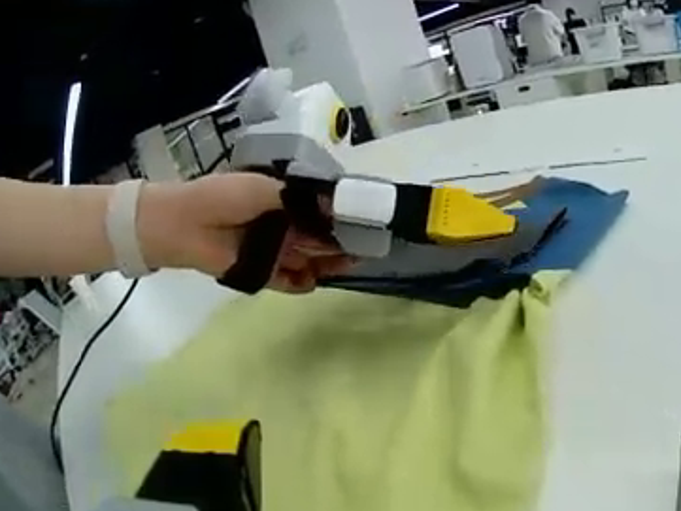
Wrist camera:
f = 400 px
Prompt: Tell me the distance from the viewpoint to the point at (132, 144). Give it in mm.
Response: 5269

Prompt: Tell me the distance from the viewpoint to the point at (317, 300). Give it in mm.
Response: 339

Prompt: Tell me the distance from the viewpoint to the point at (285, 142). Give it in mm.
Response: 234

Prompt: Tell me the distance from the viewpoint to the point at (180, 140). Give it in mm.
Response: 5743

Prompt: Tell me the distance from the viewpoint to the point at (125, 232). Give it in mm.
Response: 241

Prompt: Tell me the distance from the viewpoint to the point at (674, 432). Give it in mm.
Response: 95

